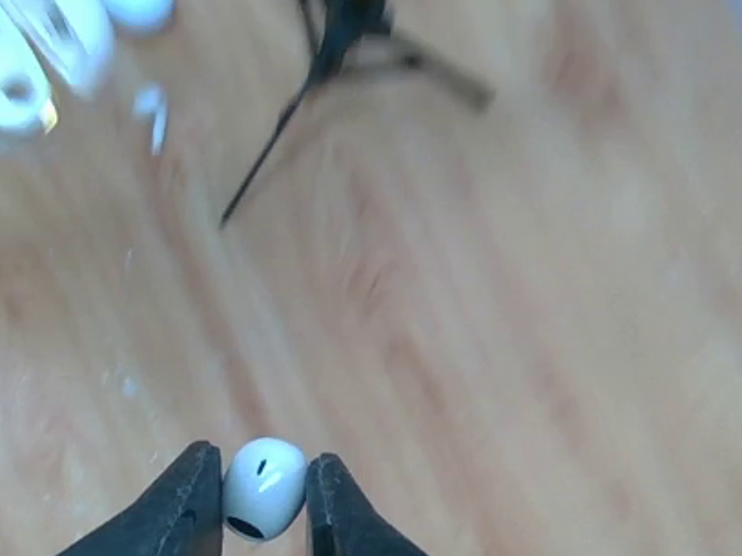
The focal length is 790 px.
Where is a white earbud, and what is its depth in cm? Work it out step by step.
Location: (267, 471)
Edge pixels: (258, 540), (269, 437)
Span in the image = sqrt((269 - 258)^2 + (540 - 437)^2) = 104 px
Physical span ≈ 1.8 cm
Distance from the camera = focal length * physical span / span in the image = 790 * 1.8 / 104 = 13.7 cm
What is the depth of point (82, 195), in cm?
41.7
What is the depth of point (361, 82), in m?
0.47
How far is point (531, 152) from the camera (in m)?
0.49
